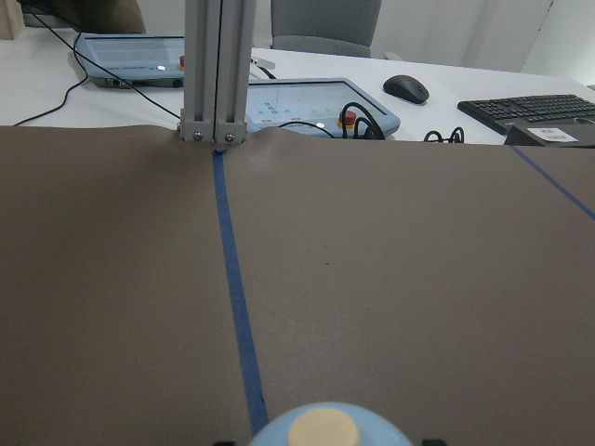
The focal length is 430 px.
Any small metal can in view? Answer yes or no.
no

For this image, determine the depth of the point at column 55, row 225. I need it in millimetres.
326 millimetres

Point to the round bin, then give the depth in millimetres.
round bin not visible

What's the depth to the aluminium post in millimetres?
424 millimetres

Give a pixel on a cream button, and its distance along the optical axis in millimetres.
column 322, row 433, 146 millimetres

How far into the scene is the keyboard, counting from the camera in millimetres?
978 millimetres

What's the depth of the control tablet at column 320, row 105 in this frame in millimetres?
769 millimetres

